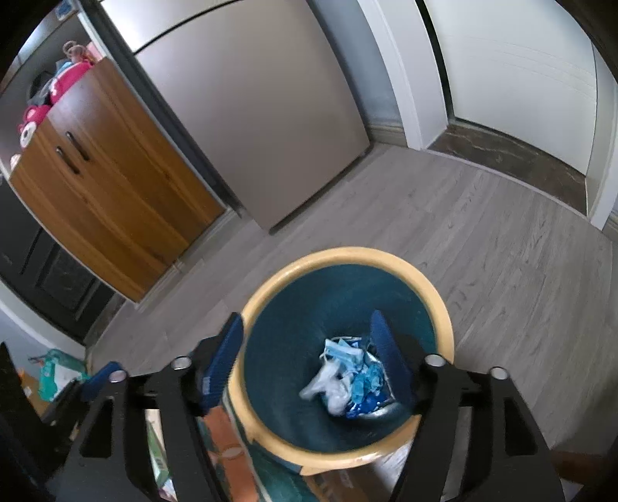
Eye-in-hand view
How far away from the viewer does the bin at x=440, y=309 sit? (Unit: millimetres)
201mm
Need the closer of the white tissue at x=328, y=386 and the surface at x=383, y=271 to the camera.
the surface at x=383, y=271
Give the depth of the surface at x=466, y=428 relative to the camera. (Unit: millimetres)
273mm
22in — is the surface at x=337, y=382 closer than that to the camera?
yes
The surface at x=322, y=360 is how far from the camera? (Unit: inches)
17.1in
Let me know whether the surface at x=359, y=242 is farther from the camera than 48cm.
yes
